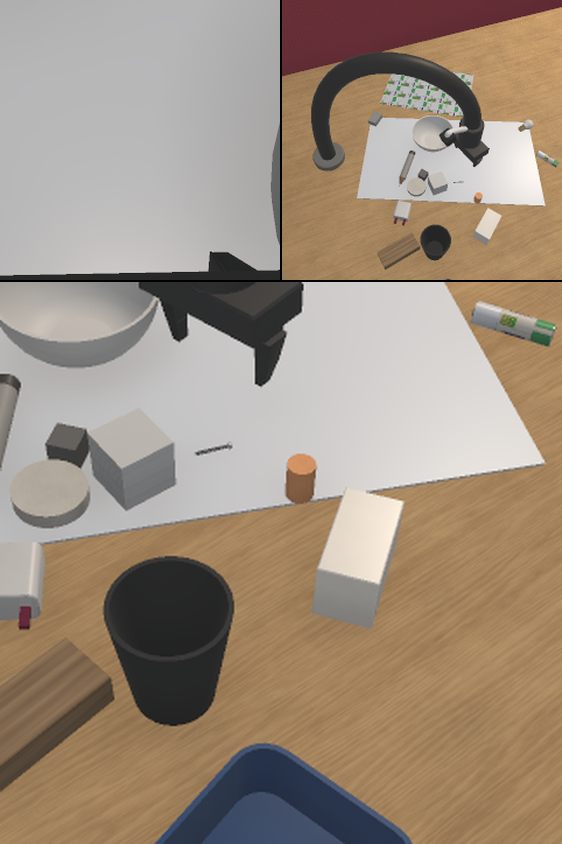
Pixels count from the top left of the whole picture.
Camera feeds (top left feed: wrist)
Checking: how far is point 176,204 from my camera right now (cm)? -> 18.2 cm.
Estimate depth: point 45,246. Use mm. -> 180 mm.
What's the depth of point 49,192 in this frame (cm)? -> 17.5 cm.
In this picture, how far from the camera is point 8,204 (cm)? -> 17.4 cm.
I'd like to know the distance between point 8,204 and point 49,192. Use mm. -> 15 mm.
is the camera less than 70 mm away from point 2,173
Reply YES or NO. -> NO.
